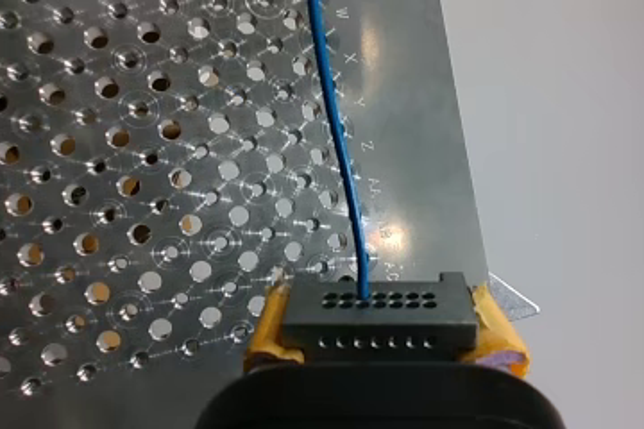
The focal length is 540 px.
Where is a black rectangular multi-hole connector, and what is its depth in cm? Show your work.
Position in the image: (414, 324)
Edges: (285, 317), (474, 317)
Size in the image = 474 - 285 = 189 px
Physical size ~ 4.0 cm
Distance = focal length * physical size / size in the image = 540 * 4.0 / 189 = 11.4 cm
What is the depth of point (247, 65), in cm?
23.3
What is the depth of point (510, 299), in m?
0.286
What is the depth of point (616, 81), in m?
1.001
